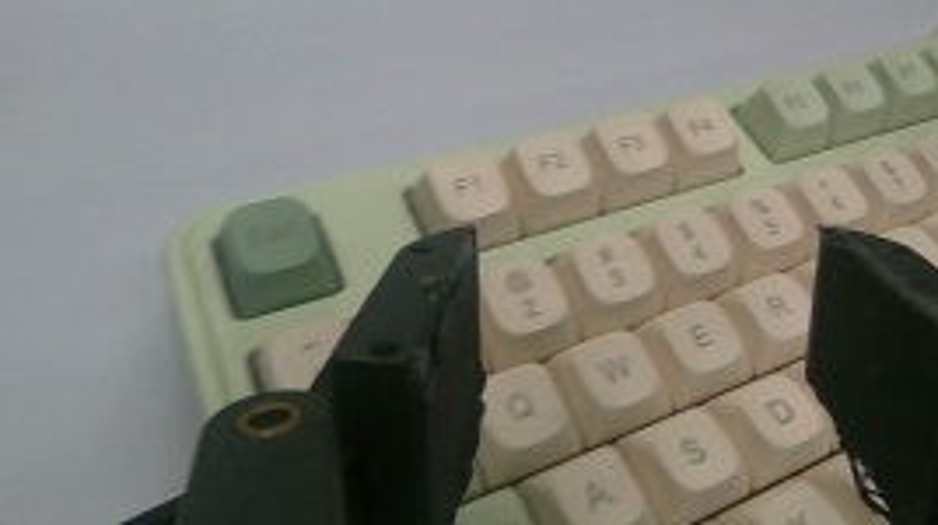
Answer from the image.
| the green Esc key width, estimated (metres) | 0.02 |
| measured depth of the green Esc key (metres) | 0.13 |
